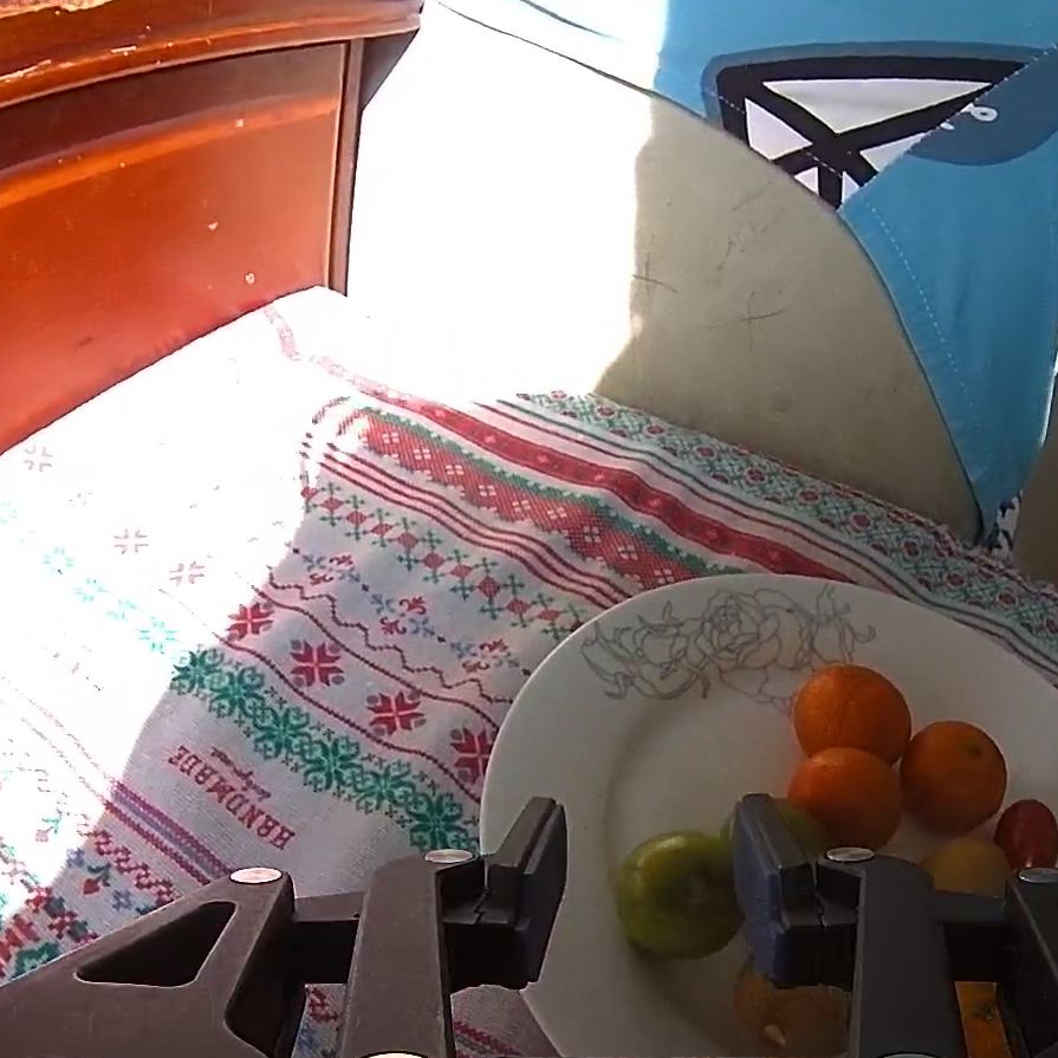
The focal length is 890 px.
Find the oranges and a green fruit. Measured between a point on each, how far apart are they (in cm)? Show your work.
Oranges: at (850, 713), depth ≈ 23.2 cm
Green fruit: at (677, 893), depth ≈ 18.4 cm
Difference across the image ≈ 5.8 cm
Depth difference = 23.2 - 18.4 = 4.8 cm
Distance = √(difference across the image² + depth difference²) = √(5.8² + 4.8²) = 7.5 cm
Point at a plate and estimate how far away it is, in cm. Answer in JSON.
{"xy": [582, 735], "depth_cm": 22.9}
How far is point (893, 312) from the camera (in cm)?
30.4
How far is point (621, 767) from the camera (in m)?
0.229
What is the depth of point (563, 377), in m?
0.375
